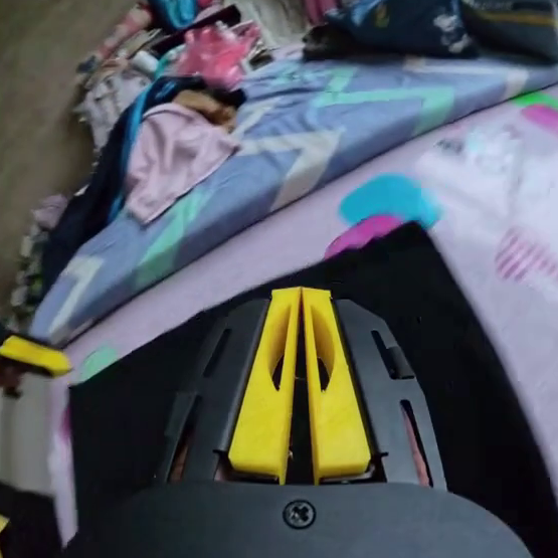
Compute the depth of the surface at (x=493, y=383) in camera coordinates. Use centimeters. 19.4 centimeters.
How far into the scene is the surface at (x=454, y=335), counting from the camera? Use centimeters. 23.4 centimeters.
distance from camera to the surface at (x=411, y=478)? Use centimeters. 5.0 centimeters.
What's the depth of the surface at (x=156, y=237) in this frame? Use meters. 0.463 meters.
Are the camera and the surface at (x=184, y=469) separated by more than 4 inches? No.
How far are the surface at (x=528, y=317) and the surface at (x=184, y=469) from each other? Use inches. 12.8 inches.
